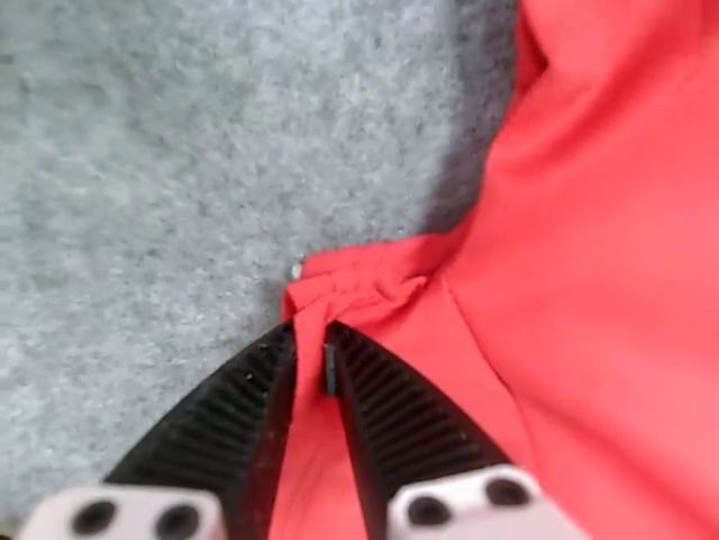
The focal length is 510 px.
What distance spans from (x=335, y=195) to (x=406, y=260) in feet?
0.077

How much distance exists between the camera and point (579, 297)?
4.86 inches

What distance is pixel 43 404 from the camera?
14.1cm

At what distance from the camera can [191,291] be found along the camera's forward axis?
13.1 cm

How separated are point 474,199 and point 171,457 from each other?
0.279 feet

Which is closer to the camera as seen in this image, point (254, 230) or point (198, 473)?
point (198, 473)

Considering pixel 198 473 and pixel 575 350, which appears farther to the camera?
pixel 575 350

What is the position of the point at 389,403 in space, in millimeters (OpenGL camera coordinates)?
(7, -27, -100)

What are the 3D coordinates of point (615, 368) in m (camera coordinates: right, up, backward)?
(0.066, -0.026, -0.128)

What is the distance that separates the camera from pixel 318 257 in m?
0.127

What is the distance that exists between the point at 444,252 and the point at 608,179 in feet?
0.128

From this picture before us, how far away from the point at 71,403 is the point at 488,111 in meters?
0.133

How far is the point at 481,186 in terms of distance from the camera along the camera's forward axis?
12.2cm

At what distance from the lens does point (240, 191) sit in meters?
0.120

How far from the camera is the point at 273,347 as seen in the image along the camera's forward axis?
0.117 metres

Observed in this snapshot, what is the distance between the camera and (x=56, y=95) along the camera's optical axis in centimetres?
10.7

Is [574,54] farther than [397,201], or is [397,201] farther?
[397,201]

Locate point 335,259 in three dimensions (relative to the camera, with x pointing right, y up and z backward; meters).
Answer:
(-0.004, 0.001, -0.126)

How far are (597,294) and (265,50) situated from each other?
0.094 m

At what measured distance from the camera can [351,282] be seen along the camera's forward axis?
0.125 m

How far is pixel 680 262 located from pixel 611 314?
0.062 feet
